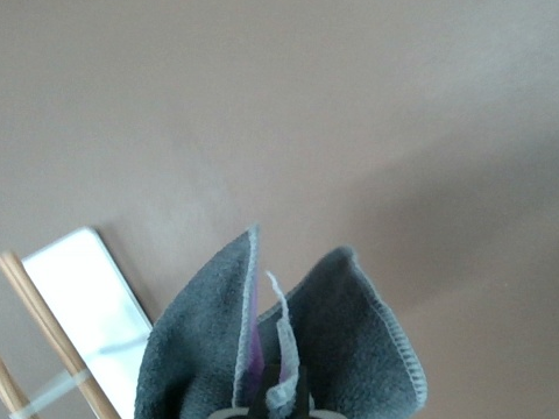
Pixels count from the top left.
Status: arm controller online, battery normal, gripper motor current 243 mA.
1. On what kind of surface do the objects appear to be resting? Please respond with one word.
Table
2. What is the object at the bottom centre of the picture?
A folded grey cloth
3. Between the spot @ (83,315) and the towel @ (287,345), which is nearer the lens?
towel
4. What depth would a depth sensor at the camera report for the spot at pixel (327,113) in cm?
44.7
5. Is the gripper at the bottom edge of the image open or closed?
Closed, or nearly so
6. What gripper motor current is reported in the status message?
243 mA
